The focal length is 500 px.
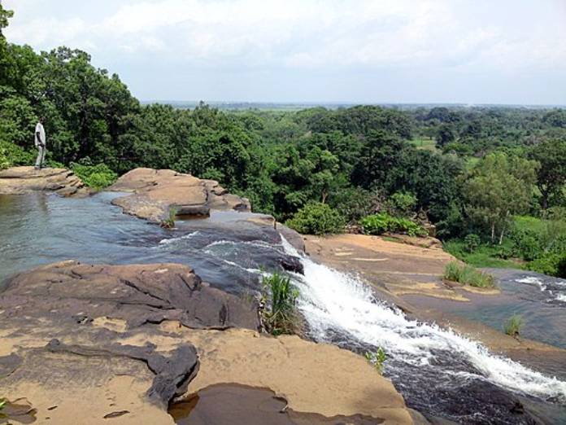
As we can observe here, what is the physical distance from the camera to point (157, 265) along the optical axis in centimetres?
751

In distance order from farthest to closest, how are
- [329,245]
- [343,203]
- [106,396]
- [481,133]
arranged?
[481,133]
[343,203]
[329,245]
[106,396]

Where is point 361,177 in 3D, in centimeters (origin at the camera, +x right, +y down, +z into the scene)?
(512, -231, 3253)

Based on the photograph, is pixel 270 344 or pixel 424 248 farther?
pixel 424 248

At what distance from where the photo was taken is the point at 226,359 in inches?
206

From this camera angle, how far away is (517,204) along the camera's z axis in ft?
90.9

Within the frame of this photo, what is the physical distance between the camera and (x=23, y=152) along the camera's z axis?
54.2 feet

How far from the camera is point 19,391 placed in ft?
13.9

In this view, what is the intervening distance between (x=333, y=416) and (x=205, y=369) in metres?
1.40

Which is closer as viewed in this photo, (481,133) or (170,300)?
(170,300)

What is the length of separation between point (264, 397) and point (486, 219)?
1027 inches

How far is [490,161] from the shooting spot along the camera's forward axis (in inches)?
1217

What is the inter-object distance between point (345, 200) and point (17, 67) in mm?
17346

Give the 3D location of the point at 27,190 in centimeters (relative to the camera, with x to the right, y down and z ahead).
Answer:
(-693, -58, 1350)

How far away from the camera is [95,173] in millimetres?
18406

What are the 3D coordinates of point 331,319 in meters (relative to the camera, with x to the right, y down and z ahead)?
(0.80, 1.77, 8.27)

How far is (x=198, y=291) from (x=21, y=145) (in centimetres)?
1340

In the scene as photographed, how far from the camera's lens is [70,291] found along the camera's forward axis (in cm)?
650

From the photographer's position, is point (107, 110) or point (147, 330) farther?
point (107, 110)

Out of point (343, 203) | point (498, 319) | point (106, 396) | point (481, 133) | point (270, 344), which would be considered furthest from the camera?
point (481, 133)

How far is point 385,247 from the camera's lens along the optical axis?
68.0 ft

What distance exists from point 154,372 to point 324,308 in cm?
463

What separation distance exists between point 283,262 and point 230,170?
46.3ft
